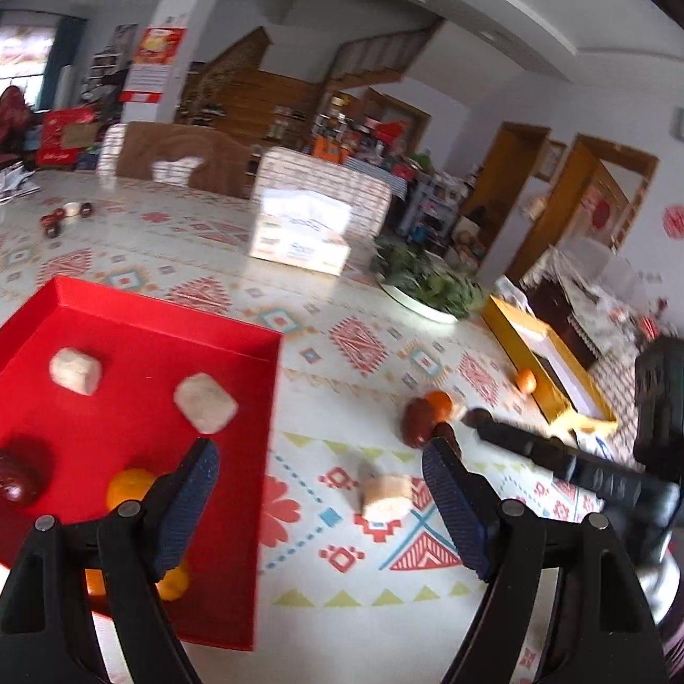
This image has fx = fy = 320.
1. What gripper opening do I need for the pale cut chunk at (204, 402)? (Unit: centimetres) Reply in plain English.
About 4.1 cm across.
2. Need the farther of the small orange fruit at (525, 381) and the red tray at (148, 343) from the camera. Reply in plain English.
I'd go with the small orange fruit.
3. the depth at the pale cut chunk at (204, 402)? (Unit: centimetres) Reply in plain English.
Looks like 19.5 cm.
